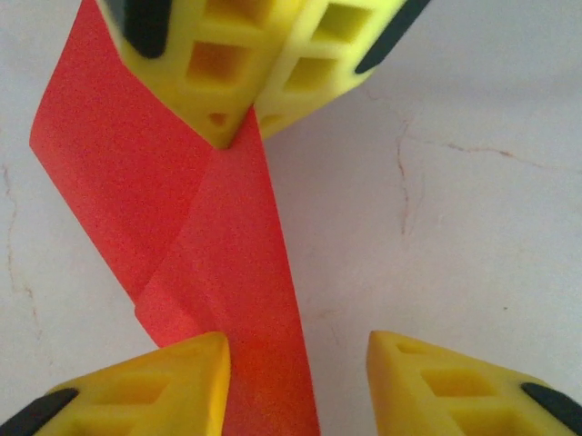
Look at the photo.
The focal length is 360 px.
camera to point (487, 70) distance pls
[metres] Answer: 0.131
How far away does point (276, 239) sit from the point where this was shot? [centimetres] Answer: 8.0
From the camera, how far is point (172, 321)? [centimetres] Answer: 12.1
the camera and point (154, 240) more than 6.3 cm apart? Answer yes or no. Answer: Yes.
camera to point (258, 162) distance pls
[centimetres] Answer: 7.9
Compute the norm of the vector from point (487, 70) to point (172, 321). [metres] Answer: 0.145
